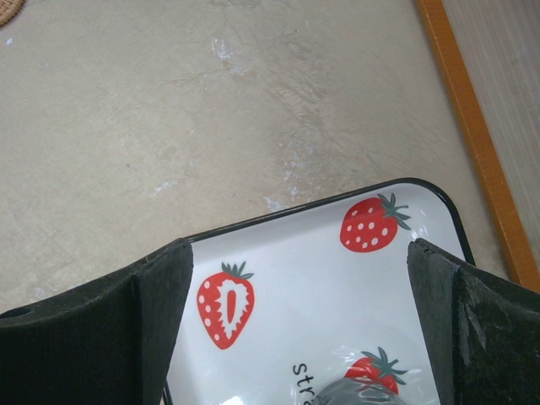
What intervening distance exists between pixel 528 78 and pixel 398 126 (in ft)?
0.450

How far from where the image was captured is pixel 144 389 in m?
0.107

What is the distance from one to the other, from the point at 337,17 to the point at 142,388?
0.340 meters

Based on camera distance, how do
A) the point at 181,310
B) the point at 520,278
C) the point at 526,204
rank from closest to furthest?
the point at 181,310, the point at 520,278, the point at 526,204

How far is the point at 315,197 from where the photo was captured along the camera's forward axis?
315 millimetres

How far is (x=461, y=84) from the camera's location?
11.96 inches

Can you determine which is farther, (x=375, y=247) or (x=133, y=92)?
(x=133, y=92)

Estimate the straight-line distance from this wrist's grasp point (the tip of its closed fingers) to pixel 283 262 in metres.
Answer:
0.158

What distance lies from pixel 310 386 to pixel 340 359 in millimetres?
32

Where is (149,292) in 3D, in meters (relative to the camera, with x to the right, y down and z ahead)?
(-0.035, 0.027, 0.111)

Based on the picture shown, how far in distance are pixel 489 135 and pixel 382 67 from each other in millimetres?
117

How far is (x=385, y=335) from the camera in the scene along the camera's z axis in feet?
0.963

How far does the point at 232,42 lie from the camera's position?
33.7 centimetres

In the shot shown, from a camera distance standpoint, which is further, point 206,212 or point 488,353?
point 206,212

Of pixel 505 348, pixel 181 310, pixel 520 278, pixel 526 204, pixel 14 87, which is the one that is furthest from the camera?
pixel 14 87

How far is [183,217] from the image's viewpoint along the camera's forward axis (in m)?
0.315

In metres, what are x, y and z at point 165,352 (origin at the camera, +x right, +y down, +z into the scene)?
(-0.034, 0.050, 0.124)

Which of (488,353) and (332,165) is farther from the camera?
(332,165)

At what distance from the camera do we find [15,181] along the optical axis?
1.055 feet

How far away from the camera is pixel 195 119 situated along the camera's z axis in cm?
32.7

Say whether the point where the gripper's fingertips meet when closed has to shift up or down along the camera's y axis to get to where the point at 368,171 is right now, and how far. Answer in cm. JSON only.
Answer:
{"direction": "up", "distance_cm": 4.5}

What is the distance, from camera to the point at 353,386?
26.5 cm

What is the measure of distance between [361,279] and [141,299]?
0.749 ft

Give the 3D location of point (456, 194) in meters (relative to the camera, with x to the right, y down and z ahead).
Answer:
(0.166, -0.007, 0.312)

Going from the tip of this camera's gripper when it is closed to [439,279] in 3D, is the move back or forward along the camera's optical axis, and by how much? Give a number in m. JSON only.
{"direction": "back", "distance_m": 0.038}

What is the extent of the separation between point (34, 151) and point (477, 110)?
1.243ft

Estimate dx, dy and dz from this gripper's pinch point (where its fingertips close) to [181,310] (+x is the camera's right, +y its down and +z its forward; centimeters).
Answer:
(-4.5, 2.3, -1.0)
